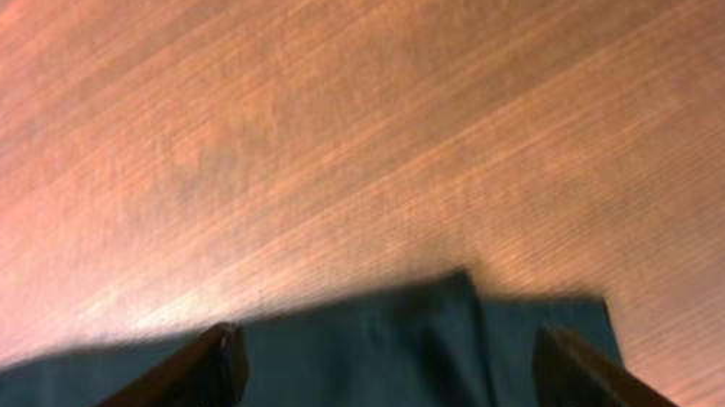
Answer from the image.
Q: Fingertips to the black fabric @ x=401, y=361: how far? Round it.
A: The distance separating the black fabric from the fingertips is 3 inches.
